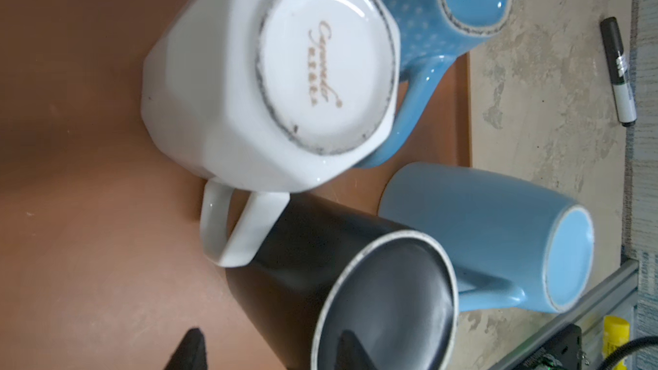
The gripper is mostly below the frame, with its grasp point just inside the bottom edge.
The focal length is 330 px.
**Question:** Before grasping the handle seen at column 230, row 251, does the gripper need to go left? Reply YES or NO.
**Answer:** YES

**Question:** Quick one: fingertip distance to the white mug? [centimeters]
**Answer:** roughly 7.1 cm

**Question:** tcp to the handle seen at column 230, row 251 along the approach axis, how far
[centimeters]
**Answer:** roughly 4.9 cm

